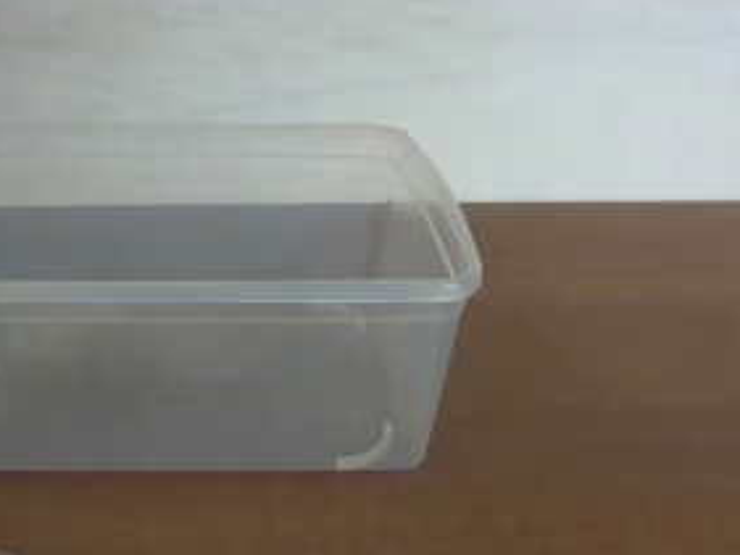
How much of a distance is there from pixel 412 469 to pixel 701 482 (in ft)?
0.409

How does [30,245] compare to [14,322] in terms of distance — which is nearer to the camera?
[14,322]

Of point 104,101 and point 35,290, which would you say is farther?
point 104,101

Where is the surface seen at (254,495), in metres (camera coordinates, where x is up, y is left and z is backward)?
(-0.092, 0.049, -0.352)

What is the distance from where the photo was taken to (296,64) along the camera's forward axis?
590 mm

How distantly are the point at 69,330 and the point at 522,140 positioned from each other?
0.415m

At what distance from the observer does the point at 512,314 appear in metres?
0.511

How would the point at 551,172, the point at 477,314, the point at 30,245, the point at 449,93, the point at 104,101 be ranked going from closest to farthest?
the point at 477,314 < the point at 30,245 < the point at 104,101 < the point at 449,93 < the point at 551,172

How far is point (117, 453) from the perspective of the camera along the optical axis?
0.352m

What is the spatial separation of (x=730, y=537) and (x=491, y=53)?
364 millimetres

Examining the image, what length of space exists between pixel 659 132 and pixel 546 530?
39.0 centimetres

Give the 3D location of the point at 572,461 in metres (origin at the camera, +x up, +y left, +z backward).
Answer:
(-0.083, -0.088, -0.394)

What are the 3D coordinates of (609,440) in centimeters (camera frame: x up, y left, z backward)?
(-7.6, -10.8, -41.0)

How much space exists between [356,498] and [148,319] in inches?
4.63

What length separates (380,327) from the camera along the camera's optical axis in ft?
1.074

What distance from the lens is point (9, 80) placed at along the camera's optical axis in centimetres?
56.0

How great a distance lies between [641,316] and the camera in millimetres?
519

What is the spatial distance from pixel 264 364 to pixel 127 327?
0.055 m

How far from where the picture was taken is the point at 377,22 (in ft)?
1.927

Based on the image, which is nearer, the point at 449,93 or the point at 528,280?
the point at 528,280

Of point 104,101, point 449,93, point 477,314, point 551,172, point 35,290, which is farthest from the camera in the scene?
point 551,172

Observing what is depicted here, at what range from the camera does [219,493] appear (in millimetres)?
352

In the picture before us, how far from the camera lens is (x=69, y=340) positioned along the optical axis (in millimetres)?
314
